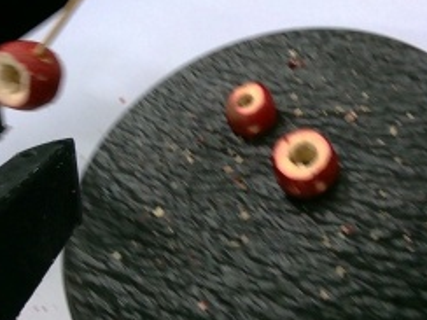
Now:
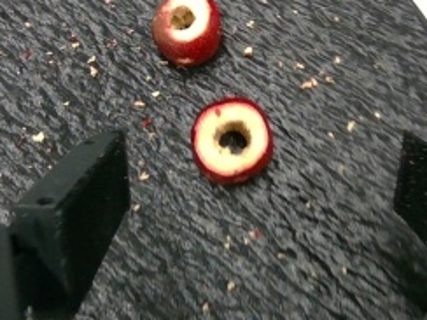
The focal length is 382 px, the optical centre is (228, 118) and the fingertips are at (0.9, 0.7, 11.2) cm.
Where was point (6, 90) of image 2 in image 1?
[132, 185]
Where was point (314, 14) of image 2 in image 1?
[338, 76]
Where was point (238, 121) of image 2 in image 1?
[303, 141]
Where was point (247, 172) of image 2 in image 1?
[323, 174]
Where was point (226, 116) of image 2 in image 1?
[293, 141]
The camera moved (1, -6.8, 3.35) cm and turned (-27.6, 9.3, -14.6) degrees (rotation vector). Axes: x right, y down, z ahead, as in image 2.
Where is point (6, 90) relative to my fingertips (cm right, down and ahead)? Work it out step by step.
In image 1: (132, 185)
Lens distortion: small
Without the rotation = (132, 185) rotated by (27.6, -9.3, 14.6) degrees = (65, -43)
Shift in y = -43 - 90 = -133 px
Pixels from centre = -43 - 118 = -161 px
Depth = (focal length * move down - pixels from centre * move ahead) / shift = (382 * (-6.8) - (-161) * 3.35) / (-133) = (-2597.6 - (-539.35)) / (-133) = -2058.25 / (-133) = 15.5 cm
Right of the camera = (x - centre x) * depth / focal length = (6 - 228) * 15.5 / 382 = -9.0 cm
Down from the camera = (y - centre y) * depth / focal length = (90 - 118) * 15.5 / 382 = -1.1 cm
Offset = (right, down, depth) - fingertips = (-9.0, -1.1, 15.5) - (0.9, 0.7, 11.2) = (-9.9, -1.8, 4.3) cm
Is that point where the fingertips would close? no
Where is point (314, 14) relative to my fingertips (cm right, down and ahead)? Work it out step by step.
In image 1: (338, 76)
Lens distortion: small
Without the rotation = (338, 76) rotated by (27.6, -9.3, 14.6) degrees = (319, -102)
Shift in y = -102 - 14 = -116 px
Pixels from centre = -102 - 118 = -220 px
Depth = (focal length * move down - pixels from centre * move ahead) / shift = (382 * (-6.8) - (-220) * 3.35) / (-116) = (-2597.6 - (-737)) / (-116) = -1860.6 / (-116) = 16.0 cm
Right of the camera = (x - centre x) * depth / focal length = (314 - 228) * 16.0 / 382 = 3.6 cm
Down from the camera = (y - centre y) * depth / focal length = (14 - 118) * 16.0 / 382 = -4.4 cm
Offset = (right, down, depth) - fingertips = (3.6, -4.4, 16.0) - (0.9, 0.7, 11.2) = (2.7, -5.1, 4.8) cm
Is that point where the fingertips would close? no
